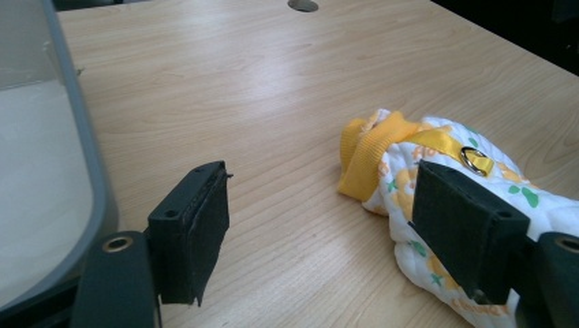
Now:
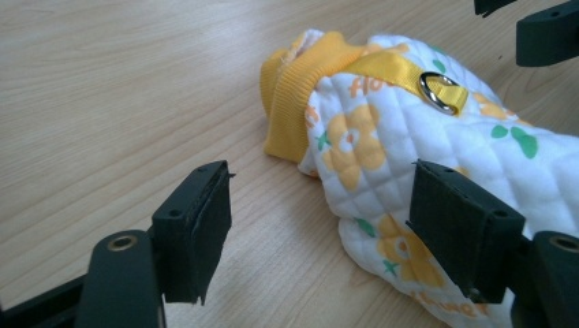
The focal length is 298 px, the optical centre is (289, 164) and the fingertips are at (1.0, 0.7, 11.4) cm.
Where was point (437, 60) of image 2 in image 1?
[472, 138]
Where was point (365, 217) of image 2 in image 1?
[420, 241]
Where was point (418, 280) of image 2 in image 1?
[457, 288]
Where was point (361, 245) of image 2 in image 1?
[414, 262]
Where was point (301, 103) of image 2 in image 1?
[376, 159]
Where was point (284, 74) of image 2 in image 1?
[364, 138]
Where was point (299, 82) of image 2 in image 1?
[375, 145]
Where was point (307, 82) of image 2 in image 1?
[382, 145]
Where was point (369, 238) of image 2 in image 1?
[420, 257]
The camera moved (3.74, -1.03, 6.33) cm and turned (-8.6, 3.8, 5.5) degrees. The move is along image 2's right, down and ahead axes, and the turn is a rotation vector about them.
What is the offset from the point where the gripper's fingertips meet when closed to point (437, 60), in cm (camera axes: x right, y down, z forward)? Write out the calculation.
Same point in image 1: (472, 138)
Lens distortion: small, but the parallax is too slight for a reliable depth
Depth ≈ 13.3 cm
Right of the camera = (x - centre x) * depth / focal length = (437 - 289) * 13.3 / 298 = 6.6 cm
Down from the camera = (y - centre y) * depth / focal length = (60 - 164) * 13.3 / 298 = -4.6 cm
Offset = (right, down, depth) - fingertips = (6.6, -4.6, 13.3) - (1.0, 0.7, 11.4) = (5.6, -5.3, 1.9) cm
If I closed now, would that point be between the fingertips? no
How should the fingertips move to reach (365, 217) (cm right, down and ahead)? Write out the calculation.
Same point in image 1: (420, 241)
Lens distortion: small
Corrected for the turn = (420, 241) rotated by (8.6, -3.8, -5.5) degrees = (399, 182)
Shift in y = 182 - 217 = -35 px
Pixels from centre = 182 - 164 = 18 px
Depth = (focal length * move down - pixels from centre * move ahead) / shift = (298 * (-1.03) - 18 * 6.33) / (-35) = (-306.94 - 113.94) / (-35) = -420.88 / (-35) = 12.0 cm
Right of the camera = (x - centre x) * depth / focal length = (365 - 289) * 12.0 / 298 = 3.1 cm
Down from the camera = (y - centre y) * depth / focal length = (217 - 164) * 12.0 / 298 = 2.1 cm
Offset = (right, down, depth) - fingertips = (3.1, 2.1, 12.0) - (1.0, 0.7, 11.4) = (2.1, 1.4, 0.6) cm
If I closed now, would that point be between the fingertips? maybe
